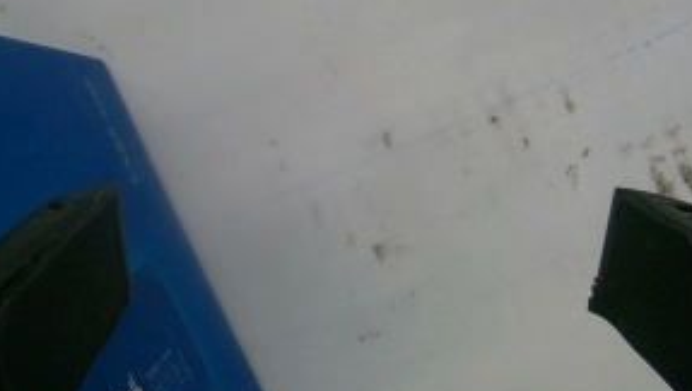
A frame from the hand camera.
Where along the depth axis is point [358, 370], counting from the camera?
[1] 25.3cm [2] 55.1cm
=> 1
What's the z-distance of point [88, 66] from the camera?
[1] 21.0cm [2] 97.2cm [3] 9.8cm [4] 45.2cm
=> 1
Which of point [145, 252] or point [616, 73] is the shorter distance from the camera?
[1] point [145, 252] [2] point [616, 73]
=> 1
